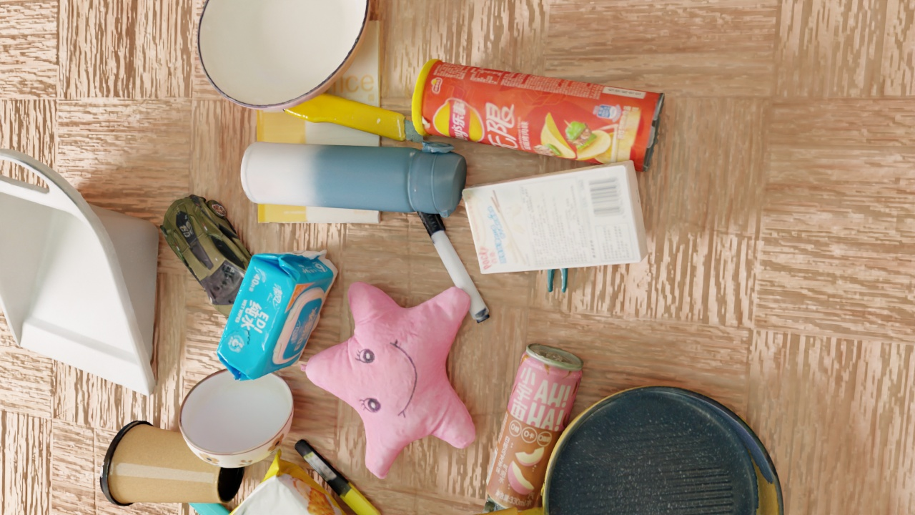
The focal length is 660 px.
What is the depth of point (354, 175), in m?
0.605
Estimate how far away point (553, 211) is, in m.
0.572
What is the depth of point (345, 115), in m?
0.657
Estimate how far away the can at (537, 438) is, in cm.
61.0
